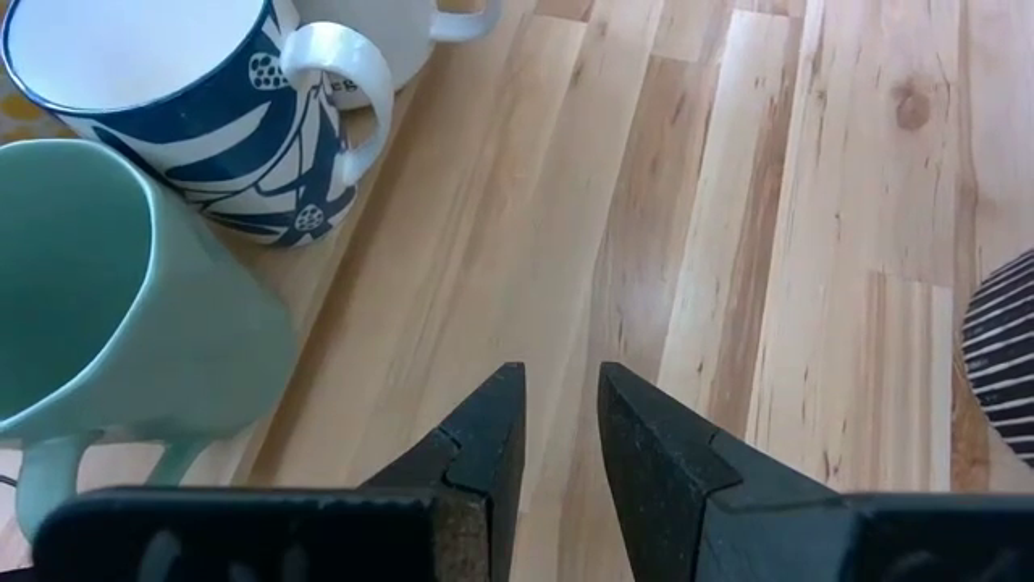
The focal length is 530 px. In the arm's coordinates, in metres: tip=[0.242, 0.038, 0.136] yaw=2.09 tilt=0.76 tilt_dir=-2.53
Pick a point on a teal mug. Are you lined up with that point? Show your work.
Teal mug: pixel (97, 291)
Spot straight below the gripper: (572, 463)
Error right in the image ≈ -0.177 m
Error up in the image ≈ 0.054 m
Image right, in the arm's axes = (cos(yaw), sin(yaw)) = (cos(2.09), sin(2.09)) = (-0.496, 0.868)
Image up, in the arm's axes = (-sin(yaw), cos(yaw)) = (-0.868, -0.496)
Move = error right × image right + error up × image up = -0.177 × (-0.496, 0.868) + 0.054 × (-0.868, -0.496) = (0.041, -0.180) m
Goal = tip + move = (0.242, 0.038) + (0.041, -0.180) = (0.283, -0.142) m
Distance to move = √(0.041² + (-0.180)²) = 0.185 m
Lined up (within 0.02 m)? 0.185 ≥ 0.02, so no
